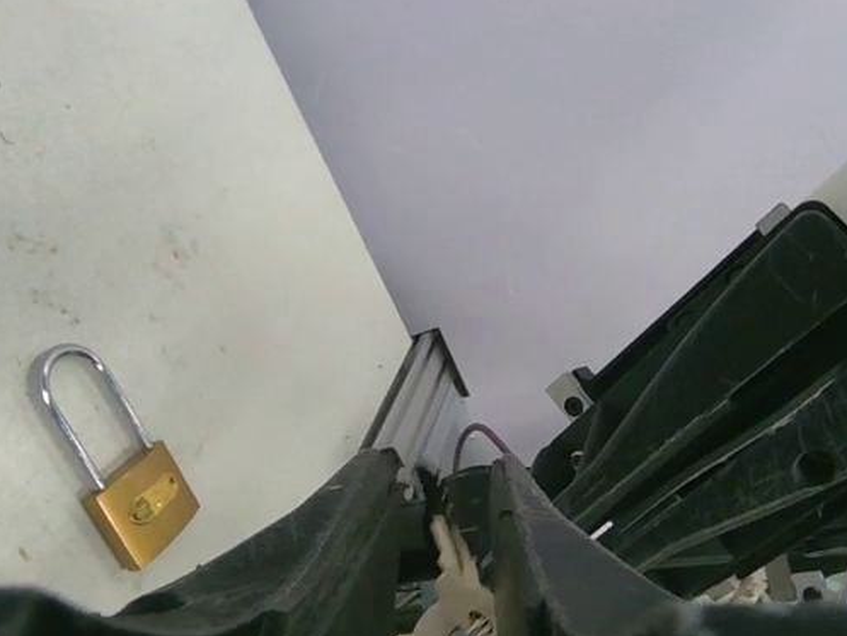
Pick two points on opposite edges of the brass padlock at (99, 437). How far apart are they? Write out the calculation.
Physical size ≈ 11.6 cm
Edge pixels: (45, 351), (168, 544)
Size in pixels = √((168 - 45)² + (544 - 351)²) = 229 px
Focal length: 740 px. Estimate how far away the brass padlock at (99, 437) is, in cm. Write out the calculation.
Depth = focal length · physical size / size in pixels = 740 · 11.6 / 229 = 37.5 cm
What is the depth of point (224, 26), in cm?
58.5
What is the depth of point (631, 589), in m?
0.080
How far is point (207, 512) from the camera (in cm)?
43.9
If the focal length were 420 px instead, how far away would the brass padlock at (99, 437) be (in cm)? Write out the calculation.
Depth = focal length · physical size / size in pixels = 420 · 11.6 / 229 = 21.3 cm
